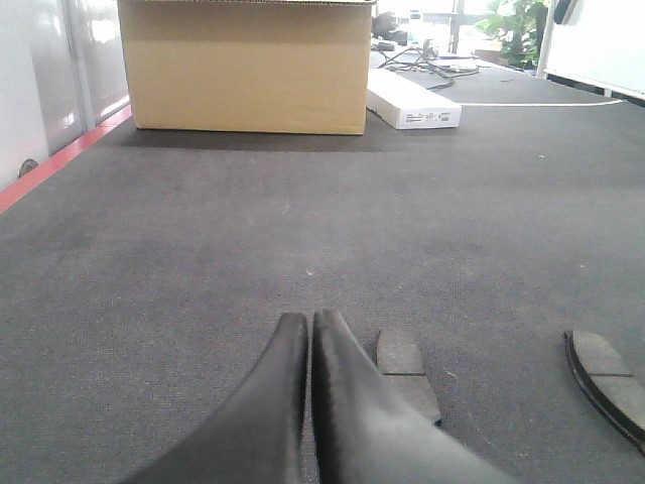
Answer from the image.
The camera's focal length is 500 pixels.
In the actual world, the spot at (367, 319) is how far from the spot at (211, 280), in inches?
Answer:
~6.0 in
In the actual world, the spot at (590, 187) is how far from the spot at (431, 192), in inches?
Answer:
~9.4 in
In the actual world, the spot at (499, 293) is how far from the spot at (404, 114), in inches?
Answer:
~25.0 in
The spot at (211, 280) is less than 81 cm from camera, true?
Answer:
yep
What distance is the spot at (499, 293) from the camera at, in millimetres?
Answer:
~454 mm
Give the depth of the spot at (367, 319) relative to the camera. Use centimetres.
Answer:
~41.5 cm
